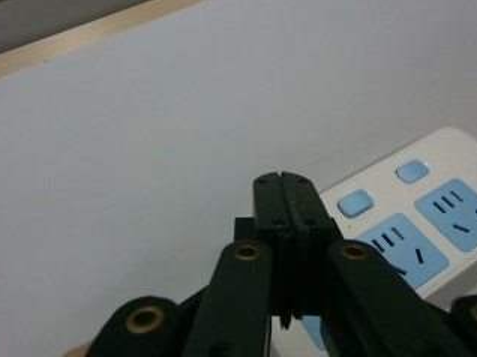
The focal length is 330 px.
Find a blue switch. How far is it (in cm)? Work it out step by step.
Location: (356, 203)
Edge pixels: (341, 211), (369, 195)
Apparent span = sqrt((369 - 341)^2 + (211 - 195)^2) = 32 px
Actual span ≈ 1.9 cm
Depth = focal length * actual span / apparent span = 330 * 1.9 / 32 = 19.6 cm
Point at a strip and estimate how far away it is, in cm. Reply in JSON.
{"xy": [453, 192], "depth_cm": 17.9}
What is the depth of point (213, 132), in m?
0.26
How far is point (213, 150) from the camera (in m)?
0.25
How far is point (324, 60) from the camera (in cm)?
30.8
